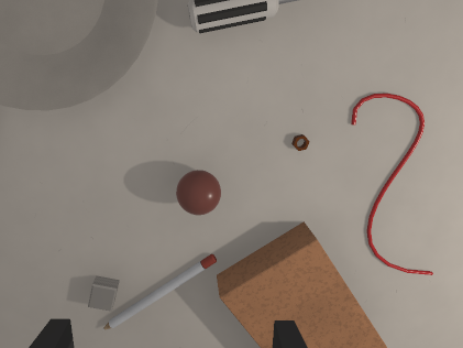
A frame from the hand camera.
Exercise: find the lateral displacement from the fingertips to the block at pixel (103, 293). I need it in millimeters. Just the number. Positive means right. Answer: -89
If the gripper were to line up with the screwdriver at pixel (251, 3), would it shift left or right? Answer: right
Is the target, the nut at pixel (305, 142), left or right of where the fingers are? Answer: right
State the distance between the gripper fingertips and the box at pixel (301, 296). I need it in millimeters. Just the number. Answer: 240
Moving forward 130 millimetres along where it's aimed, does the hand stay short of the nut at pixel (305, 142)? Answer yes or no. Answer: yes
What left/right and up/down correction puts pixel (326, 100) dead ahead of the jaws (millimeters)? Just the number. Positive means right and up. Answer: (117, 55)
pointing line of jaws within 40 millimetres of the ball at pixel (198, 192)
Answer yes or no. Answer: yes
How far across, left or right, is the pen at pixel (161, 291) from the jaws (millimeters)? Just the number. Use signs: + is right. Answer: -35
